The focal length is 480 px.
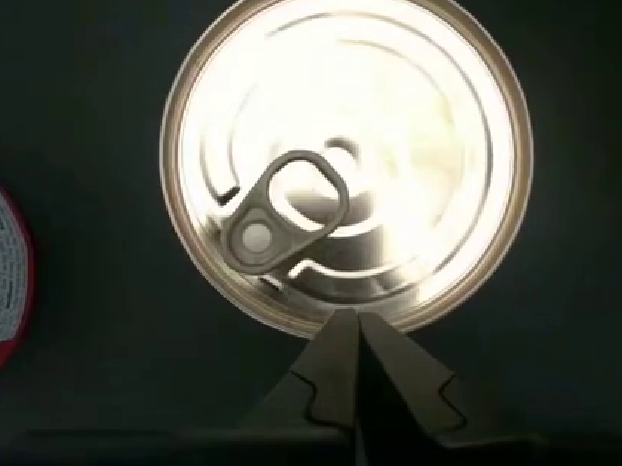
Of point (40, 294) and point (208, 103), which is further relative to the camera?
point (40, 294)

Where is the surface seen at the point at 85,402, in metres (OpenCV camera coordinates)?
(-0.071, 0.054, 0.149)

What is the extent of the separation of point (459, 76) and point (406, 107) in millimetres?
15

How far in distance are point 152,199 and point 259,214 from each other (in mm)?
46

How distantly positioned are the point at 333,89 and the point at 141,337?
9.5 centimetres

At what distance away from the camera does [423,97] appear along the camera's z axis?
0.126 meters

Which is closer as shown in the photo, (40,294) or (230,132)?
(230,132)

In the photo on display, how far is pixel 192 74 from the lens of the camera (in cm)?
13.1

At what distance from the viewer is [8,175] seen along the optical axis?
0.498 feet

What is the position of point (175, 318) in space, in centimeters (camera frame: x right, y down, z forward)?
(-4.3, 2.7, 15.1)

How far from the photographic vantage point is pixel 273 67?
0.423ft

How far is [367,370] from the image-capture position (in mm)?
85

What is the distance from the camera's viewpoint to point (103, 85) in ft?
0.503

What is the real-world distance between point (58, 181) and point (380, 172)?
10.1 cm

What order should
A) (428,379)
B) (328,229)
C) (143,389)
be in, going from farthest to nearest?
(143,389) > (328,229) > (428,379)

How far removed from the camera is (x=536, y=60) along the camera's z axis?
0.511ft

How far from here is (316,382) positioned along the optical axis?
7.0 cm

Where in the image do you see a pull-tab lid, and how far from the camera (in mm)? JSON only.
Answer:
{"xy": [349, 149], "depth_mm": 128}
